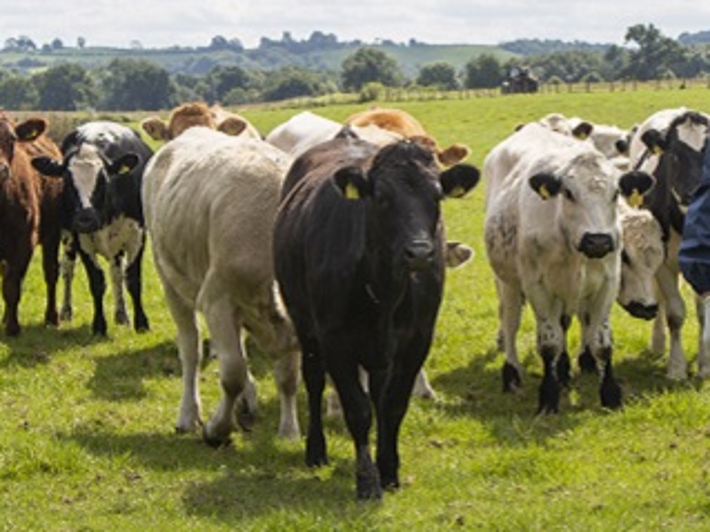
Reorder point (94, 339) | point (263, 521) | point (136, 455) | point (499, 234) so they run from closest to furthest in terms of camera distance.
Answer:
1. point (263, 521)
2. point (136, 455)
3. point (499, 234)
4. point (94, 339)

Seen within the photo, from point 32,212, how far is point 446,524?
8.88 m

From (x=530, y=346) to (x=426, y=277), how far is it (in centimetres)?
579

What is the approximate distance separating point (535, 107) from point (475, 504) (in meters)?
54.1

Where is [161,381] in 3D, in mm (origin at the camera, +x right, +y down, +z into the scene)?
(-1689, 1013, 15563)

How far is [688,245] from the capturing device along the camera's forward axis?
6.70 m

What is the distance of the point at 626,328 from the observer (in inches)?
707

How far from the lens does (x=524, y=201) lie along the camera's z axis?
1438 centimetres

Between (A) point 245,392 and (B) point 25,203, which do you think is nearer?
(A) point 245,392

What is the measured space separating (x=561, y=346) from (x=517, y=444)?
1507mm

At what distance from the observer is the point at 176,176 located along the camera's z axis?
44.8 feet

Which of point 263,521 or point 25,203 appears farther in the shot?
point 25,203

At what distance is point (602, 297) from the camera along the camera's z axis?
14.0 meters

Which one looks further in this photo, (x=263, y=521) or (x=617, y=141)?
(x=617, y=141)

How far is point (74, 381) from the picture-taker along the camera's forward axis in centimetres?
1560

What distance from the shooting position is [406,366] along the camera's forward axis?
11412 millimetres

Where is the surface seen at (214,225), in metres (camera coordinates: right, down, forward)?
(-1.00, -0.29, 12.70)

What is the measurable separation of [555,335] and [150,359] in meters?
4.52

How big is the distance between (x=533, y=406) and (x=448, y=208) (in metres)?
18.6

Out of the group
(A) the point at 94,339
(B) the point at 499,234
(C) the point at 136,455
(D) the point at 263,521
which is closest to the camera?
(D) the point at 263,521

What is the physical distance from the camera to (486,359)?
55.0 ft

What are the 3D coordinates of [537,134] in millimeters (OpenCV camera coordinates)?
(1725, -1241, 16670)

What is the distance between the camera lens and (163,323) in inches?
741
